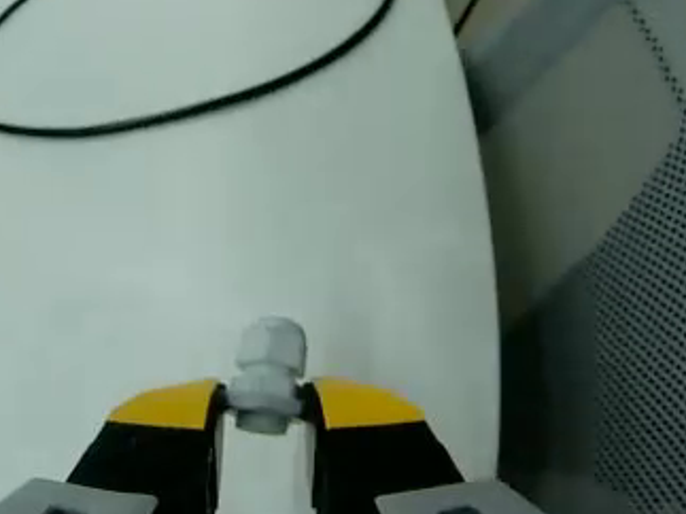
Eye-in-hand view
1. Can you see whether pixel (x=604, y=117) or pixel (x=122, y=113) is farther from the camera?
Pixel (x=122, y=113).
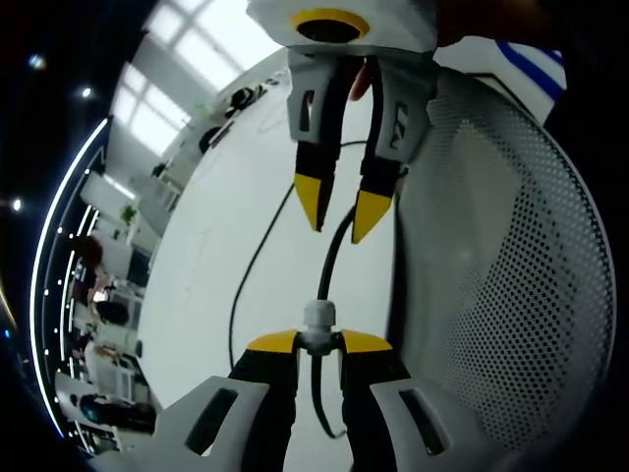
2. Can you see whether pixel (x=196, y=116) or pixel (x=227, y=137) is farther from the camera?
Pixel (x=196, y=116).
